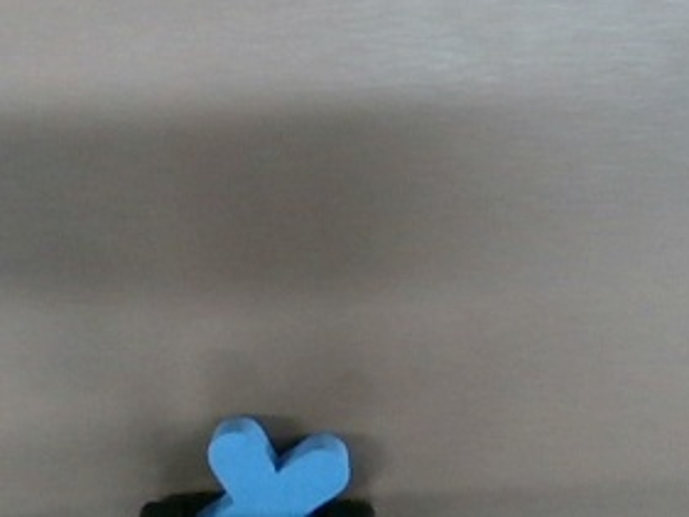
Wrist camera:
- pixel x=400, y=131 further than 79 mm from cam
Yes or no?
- Yes
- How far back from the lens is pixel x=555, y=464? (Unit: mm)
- 154 mm
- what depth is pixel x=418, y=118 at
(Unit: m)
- 0.145 m
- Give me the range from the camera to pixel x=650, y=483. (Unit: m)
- 0.155 m
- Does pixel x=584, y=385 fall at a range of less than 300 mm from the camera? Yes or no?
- Yes
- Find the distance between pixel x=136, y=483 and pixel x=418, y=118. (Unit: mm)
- 74 mm
